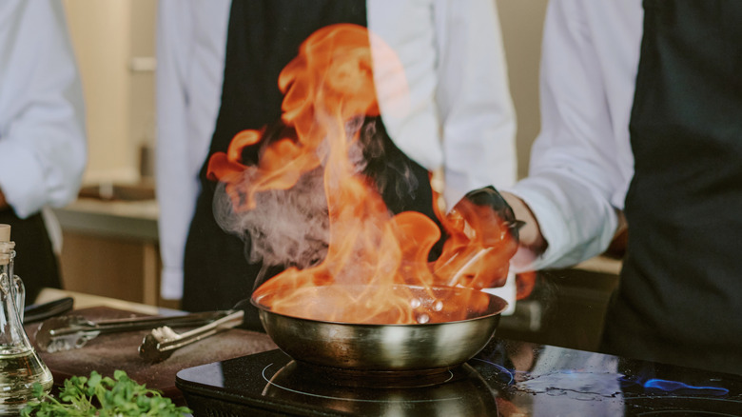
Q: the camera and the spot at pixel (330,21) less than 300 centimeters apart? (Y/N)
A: Y
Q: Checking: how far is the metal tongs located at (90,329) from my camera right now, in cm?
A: It's 132.7 centimeters away.
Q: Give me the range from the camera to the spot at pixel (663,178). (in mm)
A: It's roughly 1467 millimeters from the lens.
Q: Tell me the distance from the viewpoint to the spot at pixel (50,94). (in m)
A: I'd estimate 1.985 meters.
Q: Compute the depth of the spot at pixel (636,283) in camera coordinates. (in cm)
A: Roughly 148.6 centimeters.
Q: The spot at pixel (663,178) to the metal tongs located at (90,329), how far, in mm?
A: 741 millimeters
